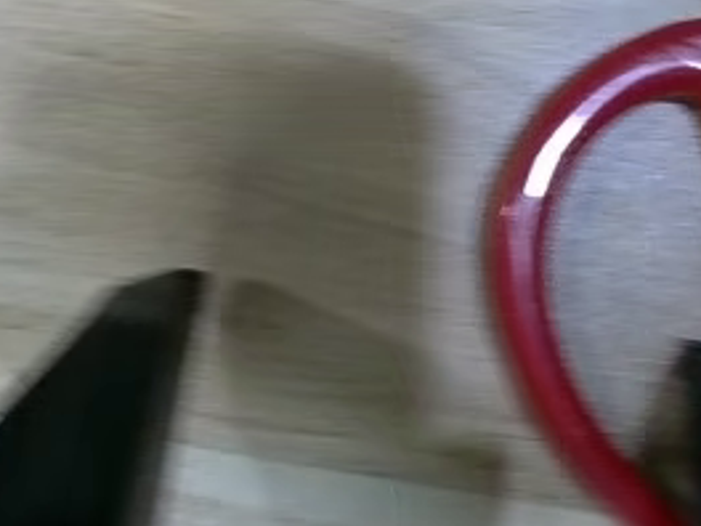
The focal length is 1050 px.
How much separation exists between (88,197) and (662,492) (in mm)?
77

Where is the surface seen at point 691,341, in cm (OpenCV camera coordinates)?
(3.9, 0.9, 11.9)

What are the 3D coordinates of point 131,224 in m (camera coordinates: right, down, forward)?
(-0.026, -0.005, 0.127)

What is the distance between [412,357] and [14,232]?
51 mm

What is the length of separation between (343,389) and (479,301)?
1.9 centimetres

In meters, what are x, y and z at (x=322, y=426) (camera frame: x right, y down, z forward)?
(-0.004, 0.020, 0.126)

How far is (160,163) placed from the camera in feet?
0.415

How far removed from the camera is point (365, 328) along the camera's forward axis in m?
0.125

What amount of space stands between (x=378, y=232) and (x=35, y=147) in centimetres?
4.3

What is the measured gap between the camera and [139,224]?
127 millimetres

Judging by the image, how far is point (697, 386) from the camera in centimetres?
11.7

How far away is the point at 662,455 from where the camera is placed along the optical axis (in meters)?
0.122

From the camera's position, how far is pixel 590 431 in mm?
118

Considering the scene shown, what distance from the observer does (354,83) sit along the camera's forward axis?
0.123 meters

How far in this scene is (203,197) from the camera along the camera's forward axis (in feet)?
0.413

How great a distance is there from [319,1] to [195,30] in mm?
15

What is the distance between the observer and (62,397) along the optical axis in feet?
0.297

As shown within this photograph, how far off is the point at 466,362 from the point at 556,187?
0.023 m
